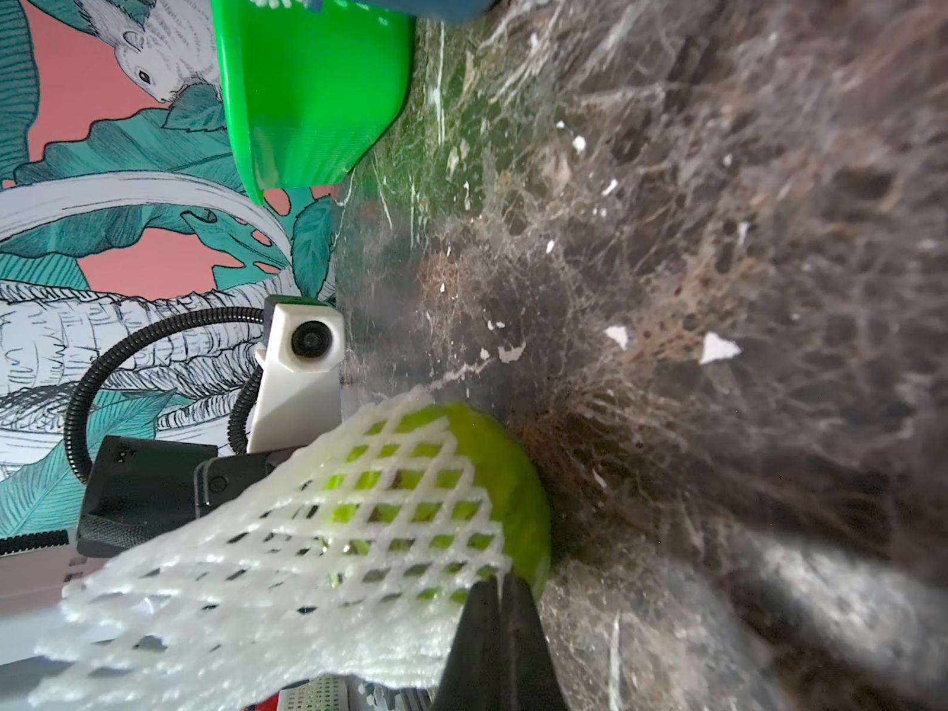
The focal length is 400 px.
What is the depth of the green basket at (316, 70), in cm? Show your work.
True span ~ 9.9 cm
Edges: (224, 101), (403, 101)
Span in pixels = 403 - 224 = 179 px
Depth = focal length * true span / span in pixels = 400 * 9.9 / 179 = 22.1 cm
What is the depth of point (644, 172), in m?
0.098
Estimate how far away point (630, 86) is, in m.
0.101
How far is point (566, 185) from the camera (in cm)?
12.5
